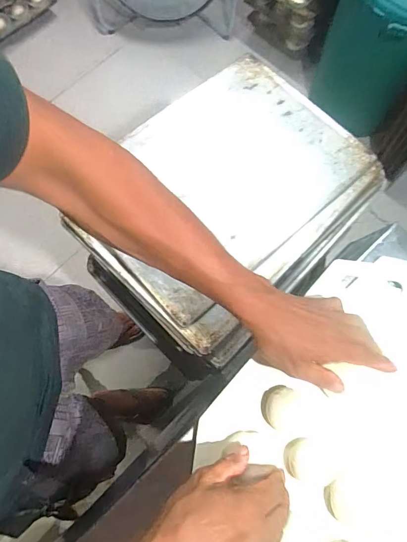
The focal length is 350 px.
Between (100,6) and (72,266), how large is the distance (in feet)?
3.964

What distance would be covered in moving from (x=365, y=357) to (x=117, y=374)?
3.184 ft

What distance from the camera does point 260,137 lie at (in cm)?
63.9

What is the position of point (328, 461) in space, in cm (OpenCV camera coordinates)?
(14.0, 21.3, 39.1)

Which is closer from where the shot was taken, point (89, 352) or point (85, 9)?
point (89, 352)

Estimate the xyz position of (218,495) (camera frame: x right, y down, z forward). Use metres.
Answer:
(0.013, 0.196, 0.303)

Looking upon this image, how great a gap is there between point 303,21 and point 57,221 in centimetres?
120.4

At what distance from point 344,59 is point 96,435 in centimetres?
130.3

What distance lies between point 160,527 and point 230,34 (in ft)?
6.138

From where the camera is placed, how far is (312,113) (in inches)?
24.91

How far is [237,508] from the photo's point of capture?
0.297 m

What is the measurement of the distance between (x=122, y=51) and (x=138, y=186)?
5.417ft

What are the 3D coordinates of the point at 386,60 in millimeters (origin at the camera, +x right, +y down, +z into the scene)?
(557, -639, 1058)

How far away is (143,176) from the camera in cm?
29.5

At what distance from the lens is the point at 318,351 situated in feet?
1.137

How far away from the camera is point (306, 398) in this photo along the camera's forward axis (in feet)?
1.324

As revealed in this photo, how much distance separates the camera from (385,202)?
64.3 centimetres

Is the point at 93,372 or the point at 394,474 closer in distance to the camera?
the point at 394,474

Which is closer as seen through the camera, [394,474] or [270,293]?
[270,293]

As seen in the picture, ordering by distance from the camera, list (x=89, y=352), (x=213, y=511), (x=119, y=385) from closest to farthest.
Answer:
(x=213, y=511)
(x=89, y=352)
(x=119, y=385)

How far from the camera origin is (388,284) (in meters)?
0.452

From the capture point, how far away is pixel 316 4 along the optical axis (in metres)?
1.228

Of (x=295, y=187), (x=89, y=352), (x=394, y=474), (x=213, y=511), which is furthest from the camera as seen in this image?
(x=89, y=352)
